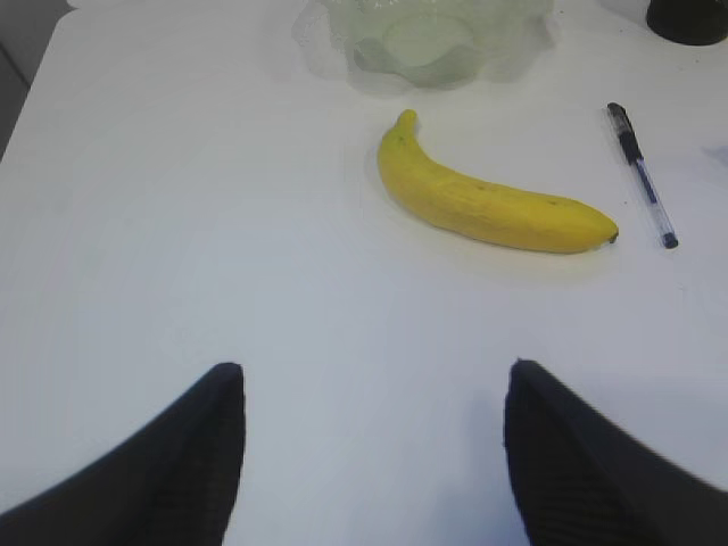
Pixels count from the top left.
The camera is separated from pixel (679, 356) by 36 cm.
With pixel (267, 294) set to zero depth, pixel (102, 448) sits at -6 cm.
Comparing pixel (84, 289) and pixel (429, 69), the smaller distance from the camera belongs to pixel (84, 289).
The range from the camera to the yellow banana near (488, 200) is 39 cm.
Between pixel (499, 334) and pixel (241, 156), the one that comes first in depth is pixel (499, 334).
